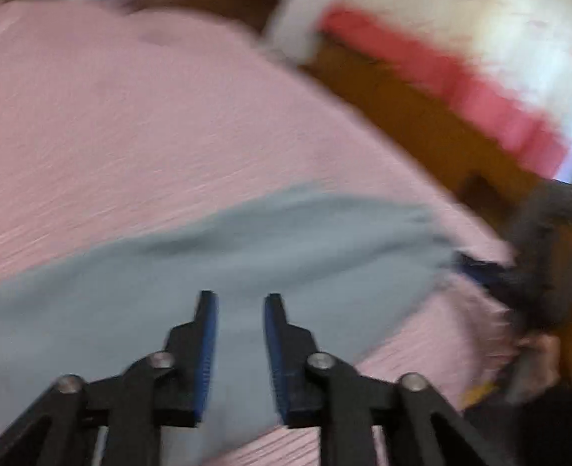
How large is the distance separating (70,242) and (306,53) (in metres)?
2.87

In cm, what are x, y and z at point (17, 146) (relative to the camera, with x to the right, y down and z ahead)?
(-38.6, -12.5, 31.6)

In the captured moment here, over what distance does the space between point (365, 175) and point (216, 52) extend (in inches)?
39.68

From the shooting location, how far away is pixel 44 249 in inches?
9.75

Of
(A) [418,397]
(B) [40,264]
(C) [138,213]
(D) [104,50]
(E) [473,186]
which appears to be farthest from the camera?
(E) [473,186]

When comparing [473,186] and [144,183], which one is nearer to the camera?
[144,183]

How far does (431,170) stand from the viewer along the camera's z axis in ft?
6.37

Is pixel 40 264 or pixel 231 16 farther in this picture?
pixel 231 16

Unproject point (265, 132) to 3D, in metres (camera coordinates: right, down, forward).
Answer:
(-0.046, -0.244, 0.732)

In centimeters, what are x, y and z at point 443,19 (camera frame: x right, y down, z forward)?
(134.5, -164.7, 182.5)

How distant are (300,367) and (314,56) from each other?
304.8cm

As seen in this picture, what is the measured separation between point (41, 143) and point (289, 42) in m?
2.56

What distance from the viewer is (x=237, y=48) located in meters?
1.48

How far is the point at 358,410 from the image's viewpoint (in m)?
0.07

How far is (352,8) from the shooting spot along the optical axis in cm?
228.5

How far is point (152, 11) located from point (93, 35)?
0.90 m

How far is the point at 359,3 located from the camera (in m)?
2.24

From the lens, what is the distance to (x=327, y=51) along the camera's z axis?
8.205ft

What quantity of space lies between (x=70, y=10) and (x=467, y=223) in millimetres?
1983

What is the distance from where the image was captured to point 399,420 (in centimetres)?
6.8

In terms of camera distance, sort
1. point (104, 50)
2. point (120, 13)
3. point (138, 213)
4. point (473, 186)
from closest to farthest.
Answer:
1. point (138, 213)
2. point (104, 50)
3. point (120, 13)
4. point (473, 186)

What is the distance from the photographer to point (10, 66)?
460mm

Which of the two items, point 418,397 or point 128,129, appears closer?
point 418,397
